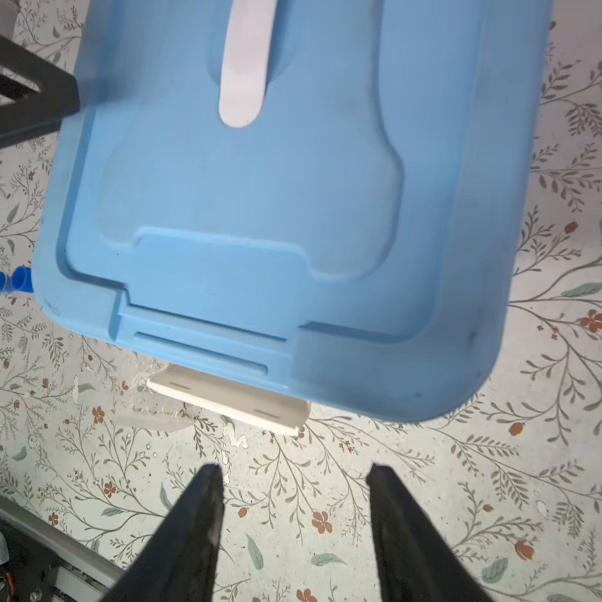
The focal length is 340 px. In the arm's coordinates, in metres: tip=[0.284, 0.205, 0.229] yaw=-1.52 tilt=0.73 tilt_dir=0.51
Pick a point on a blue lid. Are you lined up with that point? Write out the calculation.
Blue lid: at (291, 254)
Going straight down, the gripper lands at: (384, 396)
Gap right in the picture ≈ -0.012 m
Gap up in the picture ≈ 0.072 m
Picture right, in the arm's axes = (cos(yaw), sin(yaw)) = (cos(-1.52), sin(-1.52)) = (0.051, -0.999)
Picture up, in the arm's axes = (-sin(yaw), cos(yaw)) = (0.999, 0.051)
Move = gap right * picture right + gap up * picture up = -0.012 * (0.051, -0.999) + 0.072 * (0.999, 0.051) = (0.071, 0.016) m
Target = tip + move = (0.284, 0.205) + (0.071, 0.016) = (0.355, 0.221) m
Length of the move = sqrt(0.071^2 + 0.016^2) = 0.073 m
Lined up (within 0.02 m)? 0.073 >= 0.02, so no
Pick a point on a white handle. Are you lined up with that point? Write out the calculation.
White handle: at (234, 116)
Going straight down, the gripper lands at: (384, 396)
Gap right in the picture ≈ -0.039 m
Gap up in the picture ≈ 0.135 m
Picture right, in the arm's axes = (cos(yaw), sin(yaw)) = (cos(-1.52), sin(-1.52)) = (0.051, -0.999)
Picture up, in the arm's axes = (-sin(yaw), cos(yaw)) = (0.999, 0.051)
Move = gap right * picture right + gap up * picture up = -0.039 * (0.051, -0.999) + 0.135 * (0.999, 0.051) = (0.133, 0.046) m
Target = tip + move = (0.284, 0.205) + (0.133, 0.046) = (0.417, 0.251) m
Length of the move = sqrt(0.133^2 + 0.046^2) = 0.141 m
Lined up (within 0.02 m)? 0.141 >= 0.02, so no
